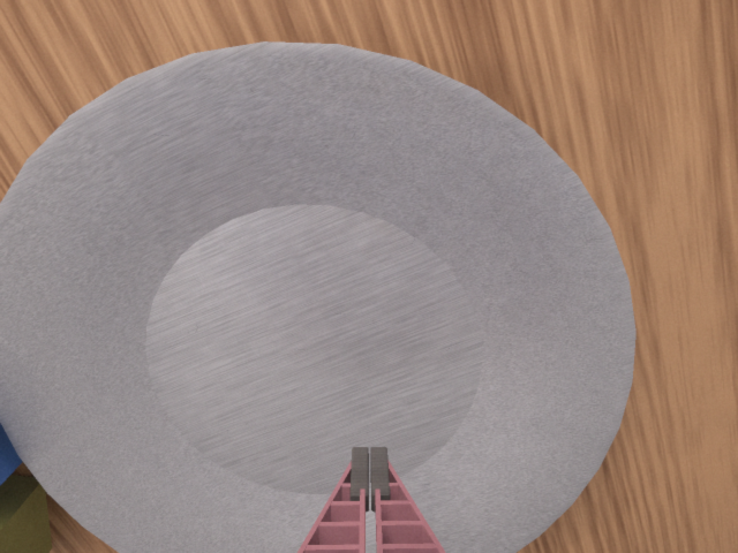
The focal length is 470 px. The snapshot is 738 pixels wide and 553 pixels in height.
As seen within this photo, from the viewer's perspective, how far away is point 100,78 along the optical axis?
0.161 m

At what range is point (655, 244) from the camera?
18.4 cm

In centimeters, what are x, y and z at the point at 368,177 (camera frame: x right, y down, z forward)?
(0.0, -3.5, 16.6)

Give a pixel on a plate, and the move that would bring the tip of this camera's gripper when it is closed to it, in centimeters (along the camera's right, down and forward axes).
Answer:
(306, 305), offset (-2.6, -5.3, 2.0)

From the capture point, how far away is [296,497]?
22.6 centimetres

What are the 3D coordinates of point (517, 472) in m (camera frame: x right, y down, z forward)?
(0.066, 0.087, 0.207)

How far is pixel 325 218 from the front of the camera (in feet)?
0.576

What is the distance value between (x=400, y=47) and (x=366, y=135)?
0.033 m

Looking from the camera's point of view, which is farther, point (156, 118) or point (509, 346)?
point (509, 346)

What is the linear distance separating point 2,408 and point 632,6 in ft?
0.890

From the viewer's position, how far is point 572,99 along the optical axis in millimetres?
164

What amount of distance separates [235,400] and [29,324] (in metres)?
0.084

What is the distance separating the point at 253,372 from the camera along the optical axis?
201 mm

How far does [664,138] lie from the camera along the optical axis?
0.169 meters

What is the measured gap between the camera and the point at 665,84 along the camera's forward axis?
0.162 meters

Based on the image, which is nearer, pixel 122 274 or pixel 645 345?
pixel 122 274

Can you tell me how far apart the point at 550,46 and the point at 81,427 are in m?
0.235

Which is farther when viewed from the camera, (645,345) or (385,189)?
(645,345)
